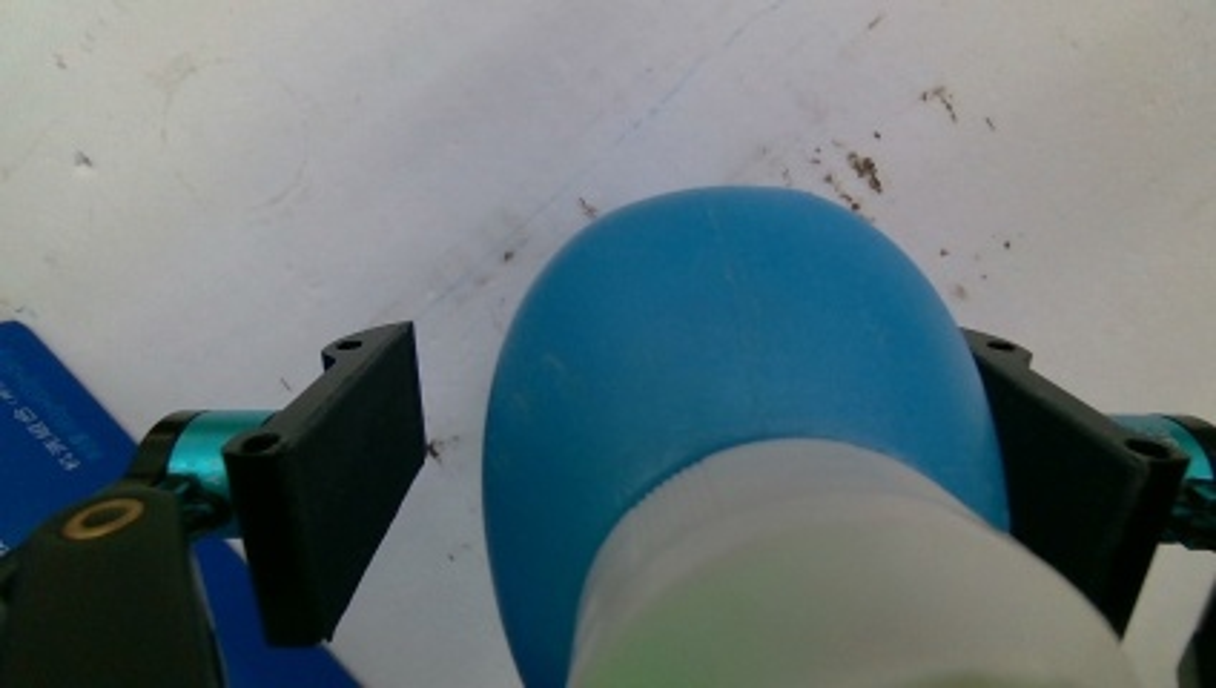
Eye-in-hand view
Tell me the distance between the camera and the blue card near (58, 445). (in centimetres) approximately 20.1 cm
